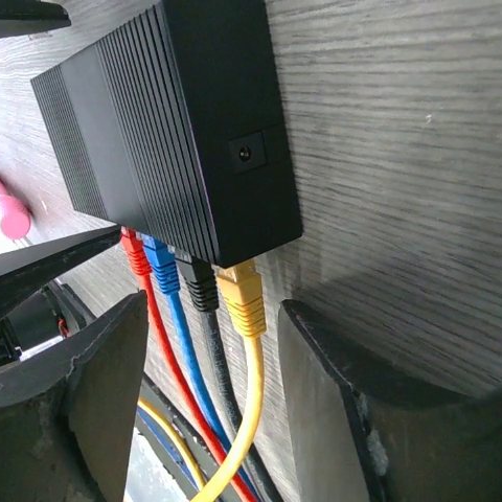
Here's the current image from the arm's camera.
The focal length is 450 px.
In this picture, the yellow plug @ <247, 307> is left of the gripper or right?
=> right
